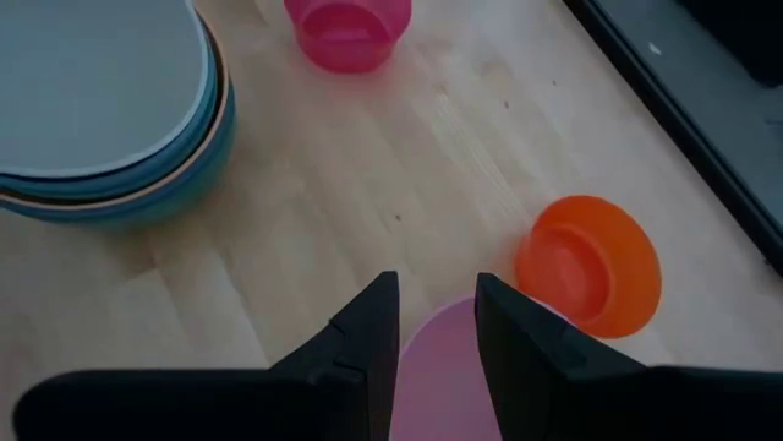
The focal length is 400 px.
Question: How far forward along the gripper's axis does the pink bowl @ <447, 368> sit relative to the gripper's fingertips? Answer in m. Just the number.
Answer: 0.147

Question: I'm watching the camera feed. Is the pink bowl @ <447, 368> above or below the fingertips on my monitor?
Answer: below

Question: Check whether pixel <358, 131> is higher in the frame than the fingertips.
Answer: yes

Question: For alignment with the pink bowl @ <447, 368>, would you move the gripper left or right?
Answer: right

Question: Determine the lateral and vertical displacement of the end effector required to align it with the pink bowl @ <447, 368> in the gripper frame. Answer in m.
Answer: right: 0.028, down: 0.153

